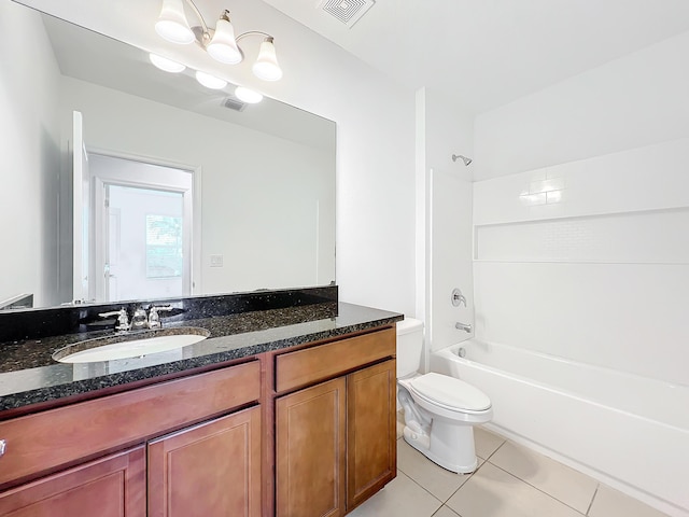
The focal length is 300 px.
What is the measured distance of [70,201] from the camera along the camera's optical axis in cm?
113

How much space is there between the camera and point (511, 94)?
2439 millimetres

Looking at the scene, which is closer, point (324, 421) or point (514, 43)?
point (324, 421)

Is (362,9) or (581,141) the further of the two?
(581,141)

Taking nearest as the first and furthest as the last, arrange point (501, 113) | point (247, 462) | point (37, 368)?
point (37, 368), point (247, 462), point (501, 113)

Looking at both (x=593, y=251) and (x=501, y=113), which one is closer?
(x=593, y=251)

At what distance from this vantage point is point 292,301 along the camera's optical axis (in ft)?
5.54

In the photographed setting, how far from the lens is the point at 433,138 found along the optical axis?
2.39 metres

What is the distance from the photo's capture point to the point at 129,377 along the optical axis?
715 millimetres

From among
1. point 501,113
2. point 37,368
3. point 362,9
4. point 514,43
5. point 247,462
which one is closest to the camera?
point 37,368

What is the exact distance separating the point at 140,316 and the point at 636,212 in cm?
284

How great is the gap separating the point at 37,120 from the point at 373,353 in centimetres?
155

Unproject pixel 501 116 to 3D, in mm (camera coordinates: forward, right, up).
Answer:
(2623, 1386, 1252)

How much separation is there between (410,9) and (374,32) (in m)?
0.25

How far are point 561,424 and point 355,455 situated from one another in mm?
1293

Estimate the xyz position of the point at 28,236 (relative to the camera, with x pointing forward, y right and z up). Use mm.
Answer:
(1036, -1104, 77)

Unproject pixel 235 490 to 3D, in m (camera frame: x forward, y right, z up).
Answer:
(0.91, -0.34, -0.71)

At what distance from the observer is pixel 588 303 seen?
213 centimetres

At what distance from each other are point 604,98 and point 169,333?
119 inches

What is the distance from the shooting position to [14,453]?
60 centimetres

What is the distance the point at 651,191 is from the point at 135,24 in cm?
287

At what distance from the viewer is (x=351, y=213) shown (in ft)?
6.39

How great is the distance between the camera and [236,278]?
151cm
